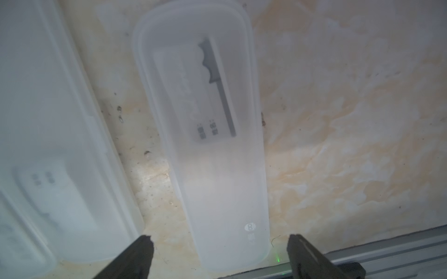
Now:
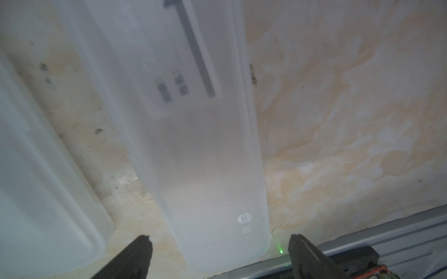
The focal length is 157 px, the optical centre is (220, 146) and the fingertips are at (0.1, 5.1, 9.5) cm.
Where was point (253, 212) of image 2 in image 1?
[257, 222]
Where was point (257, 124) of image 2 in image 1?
[264, 154]
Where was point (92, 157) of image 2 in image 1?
[138, 170]
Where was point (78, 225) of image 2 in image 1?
[124, 222]
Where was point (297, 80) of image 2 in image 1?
[295, 124]
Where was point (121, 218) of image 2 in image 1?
[150, 219]
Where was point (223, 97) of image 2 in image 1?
[241, 136]
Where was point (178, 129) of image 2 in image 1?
[206, 155]
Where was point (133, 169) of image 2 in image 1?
[168, 181]
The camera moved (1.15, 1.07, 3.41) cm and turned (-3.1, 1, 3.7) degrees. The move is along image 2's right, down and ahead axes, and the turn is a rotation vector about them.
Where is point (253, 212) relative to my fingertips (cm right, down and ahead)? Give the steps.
Same point in image 1: (257, 222)
Lens distortion: small
With the camera's turn undone = (257, 222) rotated by (3.1, -1, -3.7) degrees = (258, 209)
Disparity in x = 258 - 253 = 5 px, too small to triangulate
Depth by eye ≈ 14.3 cm
Right of the camera ≈ 3.0 cm
Down from the camera ≈ 5.6 cm
From the fingertips = (right, down, depth) - fingertips = (3.0, 5.6, 14.3) - (0.1, 5.1, 9.5) = (2.9, 0.5, 4.8) cm
Between the fingers? no
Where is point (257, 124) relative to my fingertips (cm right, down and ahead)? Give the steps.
Same point in image 1: (264, 154)
Lens distortion: small, but non-square pixels can throw off triangulation
Depth by eye ≈ 11.0 cm
Right of the camera = (x - centre x) * depth / focal length = (257 - 220) * 11.0 / 157 = 2.6 cm
Down from the camera = (y - centre y) * depth / focal length = (124 - 146) * 11.0 / 157 = -1.5 cm
From the fingertips = (right, down, depth) - fingertips = (2.6, -1.5, 11.0) - (0.1, 5.1, 9.5) = (2.5, -6.6, 1.5) cm
Between the fingers? no
